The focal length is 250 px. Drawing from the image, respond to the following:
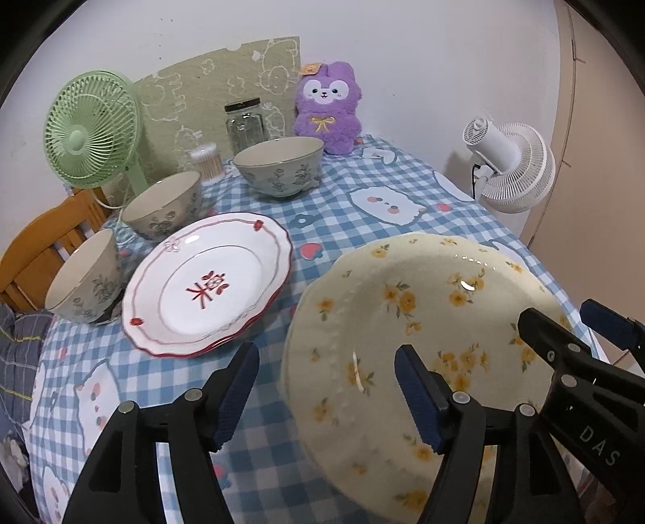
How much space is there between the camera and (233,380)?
8.5 cm

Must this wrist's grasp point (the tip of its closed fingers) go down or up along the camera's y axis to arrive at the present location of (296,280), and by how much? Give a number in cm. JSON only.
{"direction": "up", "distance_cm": 3.6}

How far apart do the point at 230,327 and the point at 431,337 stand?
13.8cm

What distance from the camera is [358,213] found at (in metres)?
0.292

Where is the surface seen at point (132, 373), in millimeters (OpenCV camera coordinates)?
(-176, 83, 164)

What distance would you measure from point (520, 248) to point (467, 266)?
138mm

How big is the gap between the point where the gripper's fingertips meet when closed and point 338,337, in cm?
1.0

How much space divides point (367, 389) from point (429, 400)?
0.061 m

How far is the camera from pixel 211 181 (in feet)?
1.337

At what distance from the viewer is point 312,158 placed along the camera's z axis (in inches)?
10.88

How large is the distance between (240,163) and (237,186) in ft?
0.253

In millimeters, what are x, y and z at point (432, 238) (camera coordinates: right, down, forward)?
(88, -36, 189)

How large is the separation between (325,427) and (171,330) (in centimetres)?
15.8

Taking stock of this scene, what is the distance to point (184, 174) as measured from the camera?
0.967 feet

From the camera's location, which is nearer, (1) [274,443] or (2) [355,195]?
(1) [274,443]

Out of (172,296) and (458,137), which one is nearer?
(172,296)

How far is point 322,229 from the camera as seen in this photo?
274 millimetres

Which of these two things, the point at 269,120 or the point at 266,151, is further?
the point at 269,120

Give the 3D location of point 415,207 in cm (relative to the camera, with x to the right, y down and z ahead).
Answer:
(11.7, -9.7, 29.8)

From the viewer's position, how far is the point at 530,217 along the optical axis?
0.865 m

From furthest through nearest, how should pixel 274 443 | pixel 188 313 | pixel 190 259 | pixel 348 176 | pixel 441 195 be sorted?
pixel 348 176, pixel 441 195, pixel 190 259, pixel 188 313, pixel 274 443

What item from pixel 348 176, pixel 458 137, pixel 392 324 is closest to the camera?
pixel 392 324

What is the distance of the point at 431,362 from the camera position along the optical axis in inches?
5.78

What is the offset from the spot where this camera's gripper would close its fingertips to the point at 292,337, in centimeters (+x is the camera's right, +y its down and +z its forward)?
(-1.8, -0.3, 0.7)

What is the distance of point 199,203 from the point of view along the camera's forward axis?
280 millimetres

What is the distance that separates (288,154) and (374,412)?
35.8 cm

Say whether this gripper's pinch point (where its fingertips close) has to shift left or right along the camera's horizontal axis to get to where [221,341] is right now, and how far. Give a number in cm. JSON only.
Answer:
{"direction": "left", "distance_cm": 6.6}
